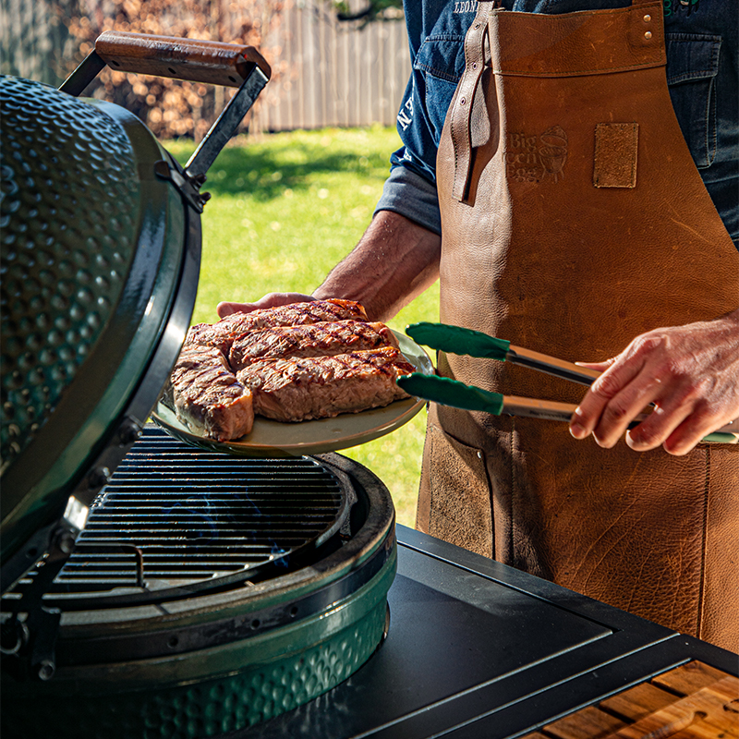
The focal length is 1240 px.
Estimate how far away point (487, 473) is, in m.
1.410
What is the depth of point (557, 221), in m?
1.311
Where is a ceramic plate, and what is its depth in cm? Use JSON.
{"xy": [309, 430], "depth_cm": 124.3}
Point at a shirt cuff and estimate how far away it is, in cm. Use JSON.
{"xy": [411, 199], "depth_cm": 154.7}
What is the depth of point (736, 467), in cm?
130.5
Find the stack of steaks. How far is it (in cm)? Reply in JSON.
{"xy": [284, 368], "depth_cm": 134.8}
